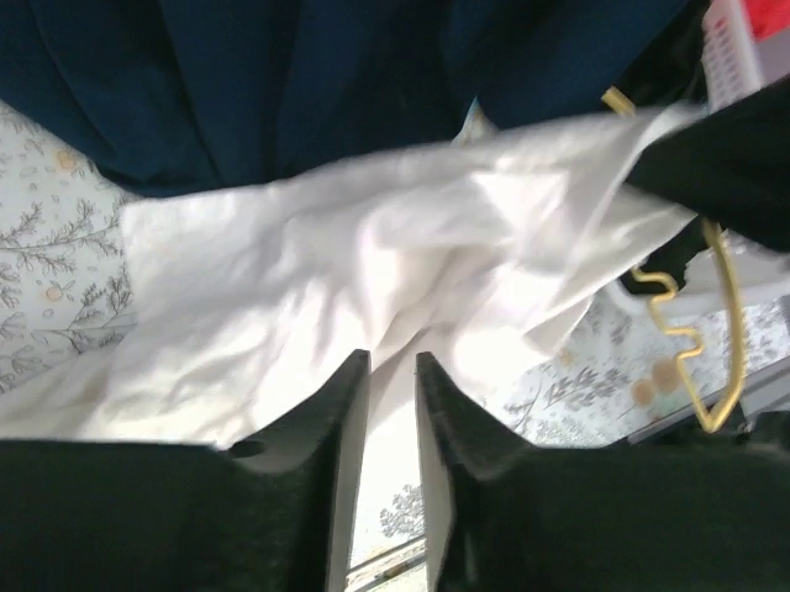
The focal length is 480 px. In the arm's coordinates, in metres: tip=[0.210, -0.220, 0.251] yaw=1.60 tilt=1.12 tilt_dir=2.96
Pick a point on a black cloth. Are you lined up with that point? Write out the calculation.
Black cloth: at (185, 95)
Where the gripper would land if lowered vertically: (275, 384)
Offset right in the image ≈ -0.075 m
Offset up in the image ≈ 0.189 m
Image right, in the arm's axes = (cos(yaw), sin(yaw)) = (cos(1.60), sin(1.60)) = (-0.029, 1.000)
Image up, in the arm's axes = (-sin(yaw), cos(yaw)) = (-1.000, -0.029)
Move = offset right × image right + offset up × image up = -0.075 × (-0.029, 1.000) + 0.189 × (-1.000, -0.029) = (-0.187, -0.080) m
Goal = tip + move = (0.210, -0.220) + (-0.187, -0.080) = (0.023, -0.300) m
Length of the move = √((-0.187)² + (-0.080)²) = 0.203 m
Lined up (within 0.02 m)? 0.203 ≥ 0.02, so no
